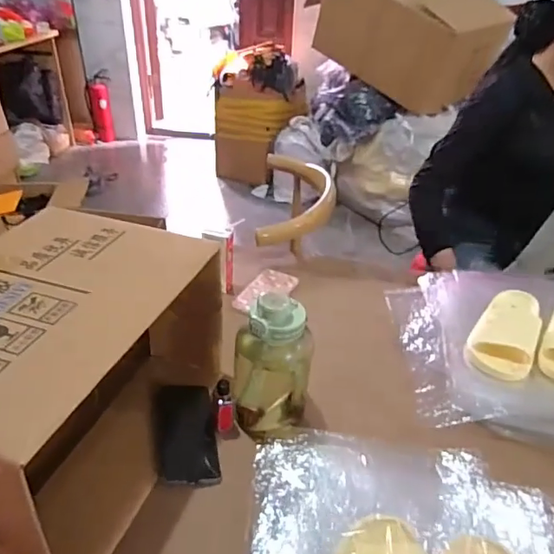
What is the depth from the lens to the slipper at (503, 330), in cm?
88.7
